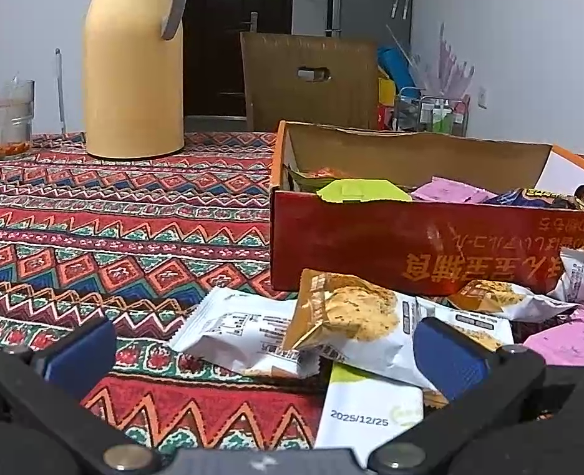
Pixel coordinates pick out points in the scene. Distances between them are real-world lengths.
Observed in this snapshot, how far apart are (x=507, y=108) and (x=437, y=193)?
1504mm

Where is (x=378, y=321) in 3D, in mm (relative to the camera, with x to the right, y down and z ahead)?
(38, 37, 203)

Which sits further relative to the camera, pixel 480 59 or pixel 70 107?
pixel 70 107

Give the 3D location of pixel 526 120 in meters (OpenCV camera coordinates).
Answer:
(0.878, -0.420, 1.539)

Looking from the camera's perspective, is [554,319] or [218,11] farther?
[218,11]

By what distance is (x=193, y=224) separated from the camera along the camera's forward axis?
0.40 meters

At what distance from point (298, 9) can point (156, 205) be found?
459.5cm

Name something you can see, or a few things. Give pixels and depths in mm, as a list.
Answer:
- patterned tablecloth (74, 239): 356 mm

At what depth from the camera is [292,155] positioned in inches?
19.02

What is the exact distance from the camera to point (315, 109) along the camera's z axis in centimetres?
121.8

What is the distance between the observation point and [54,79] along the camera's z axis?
2471 mm

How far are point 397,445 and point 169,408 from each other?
16.4 centimetres

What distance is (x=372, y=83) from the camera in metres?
1.25

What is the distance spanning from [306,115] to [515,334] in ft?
3.39

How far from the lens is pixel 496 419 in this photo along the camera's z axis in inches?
2.86

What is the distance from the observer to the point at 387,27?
113.70 inches

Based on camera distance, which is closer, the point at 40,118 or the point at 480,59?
the point at 480,59

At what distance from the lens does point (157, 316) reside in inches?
10.57
